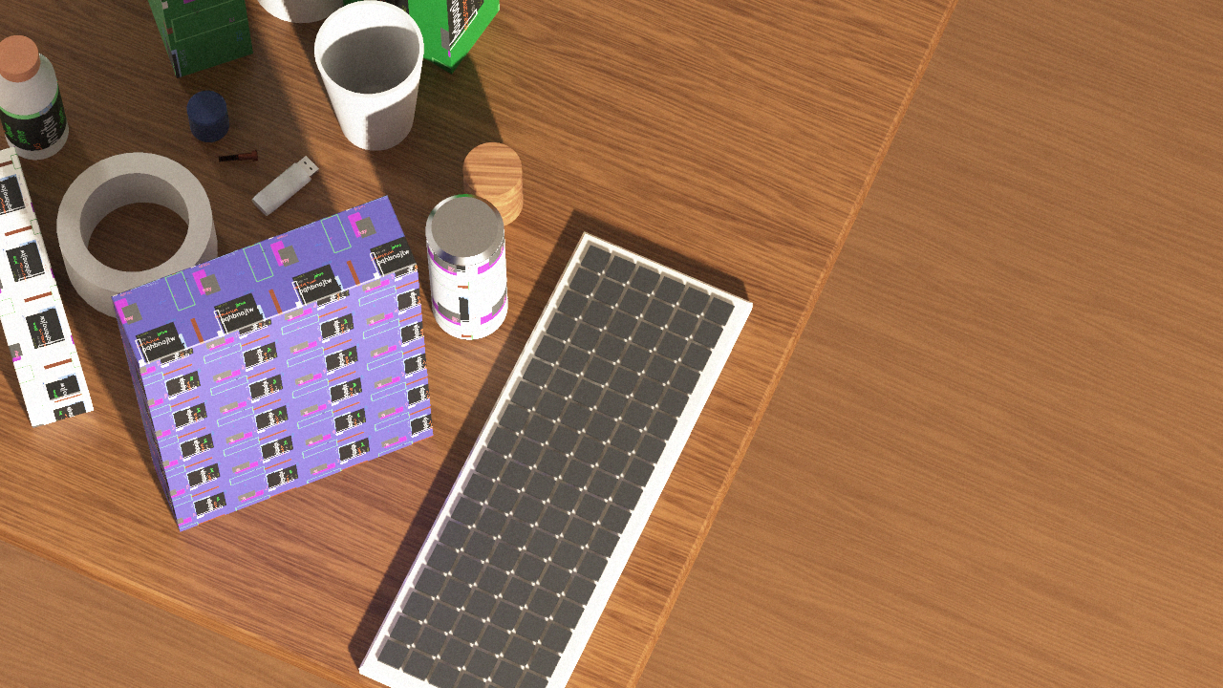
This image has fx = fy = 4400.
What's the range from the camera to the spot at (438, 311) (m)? 3.05 metres.
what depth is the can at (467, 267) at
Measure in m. 2.96 metres.
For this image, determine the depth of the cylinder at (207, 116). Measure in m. 3.11 metres.
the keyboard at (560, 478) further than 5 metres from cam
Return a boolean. False
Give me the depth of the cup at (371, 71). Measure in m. 3.13 metres.
